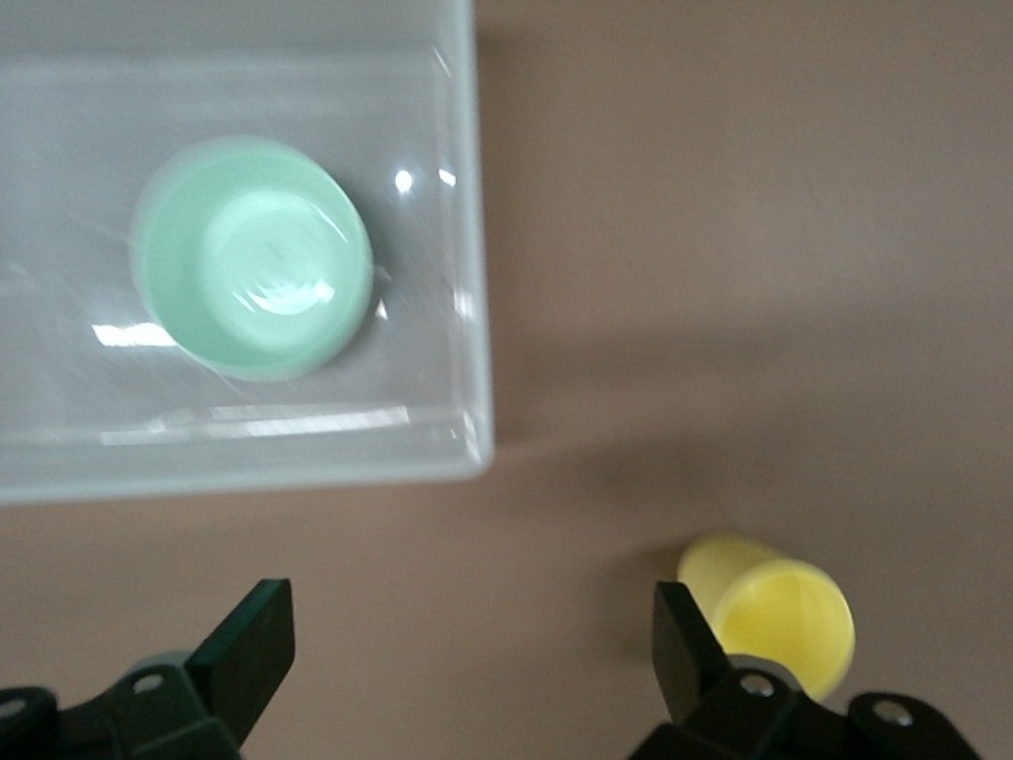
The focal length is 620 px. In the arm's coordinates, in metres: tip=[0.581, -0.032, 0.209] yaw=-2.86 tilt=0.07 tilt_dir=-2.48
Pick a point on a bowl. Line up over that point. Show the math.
Bowl: at (254, 257)
Where the gripper would land: (472, 466)
Error right in the image ≈ -0.125 m
Error up in the image ≈ 0.129 m
Image right, in the arm's axes = (cos(yaw), sin(yaw)) = (cos(-2.86), sin(-2.86)) = (-0.961, -0.278)
Image up, in the arm's axes = (-sin(yaw), cos(yaw)) = (0.278, -0.961)
Move = error right · image right + error up · image up = -0.125 · (-0.961, -0.278) + 0.129 · (0.278, -0.961) = (0.156, -0.089) m
New position = tip + move = (0.581, -0.032) + (0.156, -0.089) = (0.737, -0.121) m
Distance to move = √(0.156² + (-0.089)²) = 0.180 m
Lined up before the move (within 0.02 m)? 0.180 ≥ 0.02, so no
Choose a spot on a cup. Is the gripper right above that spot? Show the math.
Cup: at (768, 608)
Where the gripper would land: (472, 466)
Error right in the image ≈ 0.175 m
Error up in the image ≈ -0.088 m
Image right, in the arm's axes = (cos(yaw), sin(yaw)) = (cos(-2.86), sin(-2.86)) = (-0.961, -0.278)
Image up, in the arm's axes = (-sin(yaw), cos(yaw)) = (0.278, -0.961)
Move = error right · image right + error up · image up = 0.175 · (-0.961, -0.278) + (-0.088) · (0.278, -0.961) = (-0.193, 0.036) m
New position = tip + move = (0.581, -0.032) + (-0.193, 0.036) = (0.388, 0.004) m
Distance to move = √((-0.193)² + 0.036²) = 0.196 m
Lined up (within 0.02 m)? 0.196 ≥ 0.02, so no
